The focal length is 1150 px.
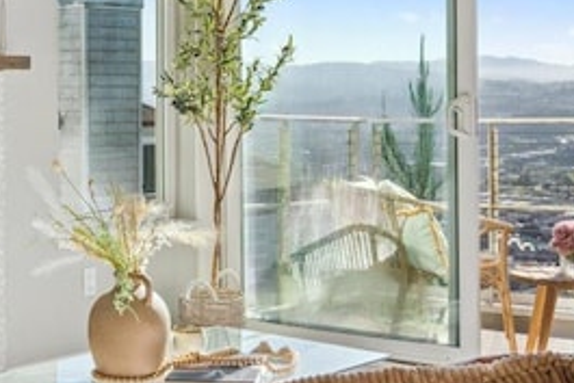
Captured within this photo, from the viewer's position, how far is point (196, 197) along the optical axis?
5.29 meters

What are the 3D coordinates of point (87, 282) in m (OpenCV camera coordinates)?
(-0.83, 0.38, 4.79)

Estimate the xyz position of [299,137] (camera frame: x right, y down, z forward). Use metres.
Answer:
(0.06, -0.24, 5.11)

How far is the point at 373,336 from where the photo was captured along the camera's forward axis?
498 cm

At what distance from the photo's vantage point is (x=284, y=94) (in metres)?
5.13

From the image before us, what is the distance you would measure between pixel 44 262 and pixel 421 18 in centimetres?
182

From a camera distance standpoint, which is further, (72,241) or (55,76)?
(55,76)

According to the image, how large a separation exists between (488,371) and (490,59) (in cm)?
536

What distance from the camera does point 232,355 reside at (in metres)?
3.22

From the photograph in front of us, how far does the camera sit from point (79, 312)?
4.76 metres

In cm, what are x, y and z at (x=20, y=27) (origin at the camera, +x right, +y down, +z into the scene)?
(-104, -64, 440)

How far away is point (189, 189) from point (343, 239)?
2.52 feet

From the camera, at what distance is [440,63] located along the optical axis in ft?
15.4

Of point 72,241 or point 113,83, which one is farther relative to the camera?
point 113,83

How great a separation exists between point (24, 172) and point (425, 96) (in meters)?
1.64

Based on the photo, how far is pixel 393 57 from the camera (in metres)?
4.80

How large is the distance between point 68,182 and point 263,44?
3.74 ft

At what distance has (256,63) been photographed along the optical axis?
4.84 metres

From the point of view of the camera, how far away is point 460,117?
4619 millimetres

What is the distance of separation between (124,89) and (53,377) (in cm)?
212

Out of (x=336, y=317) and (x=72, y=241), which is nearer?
(x=72, y=241)
